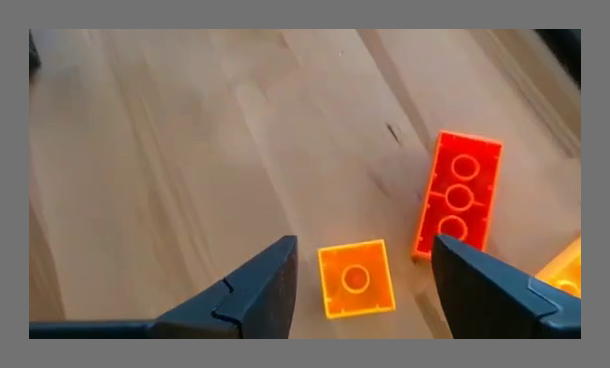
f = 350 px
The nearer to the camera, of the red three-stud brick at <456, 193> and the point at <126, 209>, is the red three-stud brick at <456, 193>.
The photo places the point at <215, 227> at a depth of 8 inches.
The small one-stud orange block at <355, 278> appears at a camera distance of 6 inches.
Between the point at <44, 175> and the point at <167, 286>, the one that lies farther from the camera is the point at <44, 175>.
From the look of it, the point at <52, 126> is 10 inches from the camera.
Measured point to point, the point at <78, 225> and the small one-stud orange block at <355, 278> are 7 inches apart.
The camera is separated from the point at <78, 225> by 9 inches.
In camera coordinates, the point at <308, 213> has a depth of 8 inches.
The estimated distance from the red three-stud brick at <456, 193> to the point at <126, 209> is 7 inches.
